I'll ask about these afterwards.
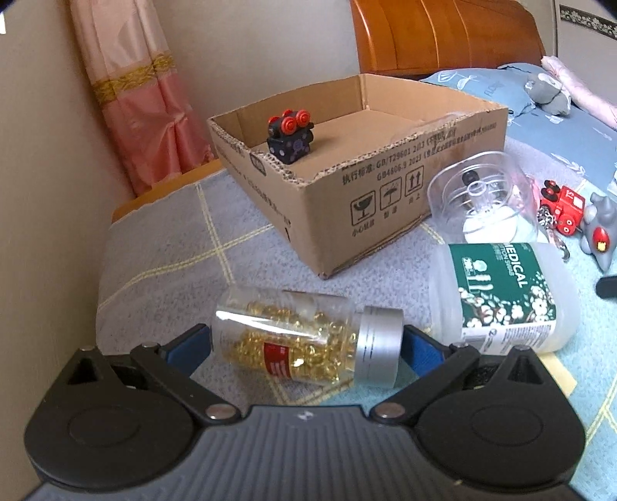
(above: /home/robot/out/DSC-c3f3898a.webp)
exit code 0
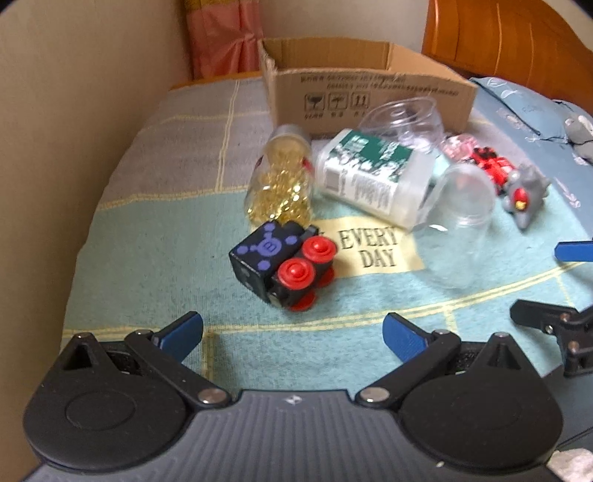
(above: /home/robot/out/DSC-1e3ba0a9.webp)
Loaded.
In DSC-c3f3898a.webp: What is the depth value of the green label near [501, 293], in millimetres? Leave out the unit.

115

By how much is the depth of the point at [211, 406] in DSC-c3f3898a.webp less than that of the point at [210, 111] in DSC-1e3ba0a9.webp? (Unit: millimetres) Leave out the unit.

259

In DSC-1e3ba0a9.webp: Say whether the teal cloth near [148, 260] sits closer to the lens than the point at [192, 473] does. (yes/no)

no

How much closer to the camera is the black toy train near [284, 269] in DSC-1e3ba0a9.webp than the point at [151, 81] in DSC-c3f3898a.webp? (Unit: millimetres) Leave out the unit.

358

